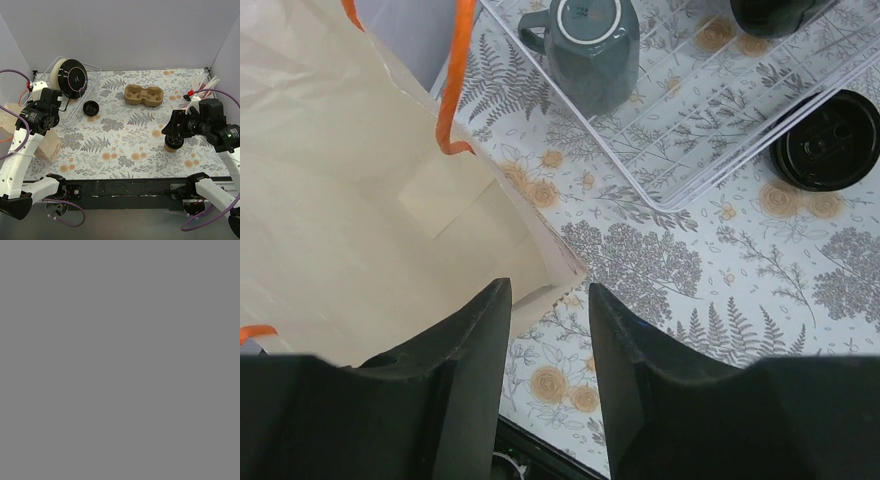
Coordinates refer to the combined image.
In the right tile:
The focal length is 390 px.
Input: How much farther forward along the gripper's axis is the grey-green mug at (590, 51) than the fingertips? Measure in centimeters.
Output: 21.3 centimeters more.
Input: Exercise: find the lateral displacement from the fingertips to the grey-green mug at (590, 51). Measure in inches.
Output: Should be 1.1 inches right.
